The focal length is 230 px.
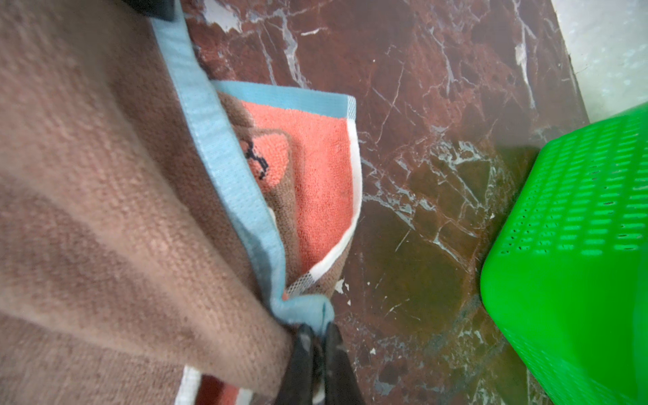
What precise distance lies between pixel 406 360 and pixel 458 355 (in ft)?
0.184

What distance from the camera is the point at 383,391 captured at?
0.510 feet

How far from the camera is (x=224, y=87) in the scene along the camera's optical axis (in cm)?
11.8

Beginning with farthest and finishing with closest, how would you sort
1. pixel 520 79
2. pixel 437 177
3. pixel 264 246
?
pixel 520 79 > pixel 437 177 > pixel 264 246

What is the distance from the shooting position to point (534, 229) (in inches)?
6.91

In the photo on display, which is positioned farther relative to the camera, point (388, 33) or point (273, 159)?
point (388, 33)

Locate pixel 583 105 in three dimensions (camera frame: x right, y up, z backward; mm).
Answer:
(342, 118, -291)

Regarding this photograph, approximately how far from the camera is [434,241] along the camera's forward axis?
180 millimetres

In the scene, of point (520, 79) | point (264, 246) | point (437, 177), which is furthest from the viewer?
point (520, 79)

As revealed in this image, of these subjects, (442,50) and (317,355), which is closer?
(317,355)

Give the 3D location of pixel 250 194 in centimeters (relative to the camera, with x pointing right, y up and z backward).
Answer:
(-3.0, 0.4, -10.6)

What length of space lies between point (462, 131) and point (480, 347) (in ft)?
0.578

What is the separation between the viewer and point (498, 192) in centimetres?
21.5

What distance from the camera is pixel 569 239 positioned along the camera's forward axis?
149 millimetres

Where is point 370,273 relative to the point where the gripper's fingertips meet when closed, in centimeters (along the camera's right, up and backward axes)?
(3.8, 0.6, -6.0)

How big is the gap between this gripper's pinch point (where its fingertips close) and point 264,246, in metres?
0.042

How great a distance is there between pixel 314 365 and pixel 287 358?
0.020 metres

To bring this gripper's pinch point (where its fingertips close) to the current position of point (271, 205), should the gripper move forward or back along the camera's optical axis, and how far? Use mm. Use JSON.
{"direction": "forward", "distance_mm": 24}

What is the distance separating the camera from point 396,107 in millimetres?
169

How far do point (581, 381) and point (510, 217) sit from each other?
0.110 metres

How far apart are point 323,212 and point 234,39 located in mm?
102

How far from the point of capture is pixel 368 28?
162mm

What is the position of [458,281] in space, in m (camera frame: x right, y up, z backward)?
(0.119, -0.060, -0.189)

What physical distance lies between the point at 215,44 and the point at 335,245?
4.74 inches

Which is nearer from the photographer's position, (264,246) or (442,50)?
(264,246)

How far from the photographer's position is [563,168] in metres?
0.194

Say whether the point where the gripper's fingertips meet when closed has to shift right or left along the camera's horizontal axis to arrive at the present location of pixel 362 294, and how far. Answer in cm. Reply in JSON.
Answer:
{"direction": "right", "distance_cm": 3.2}
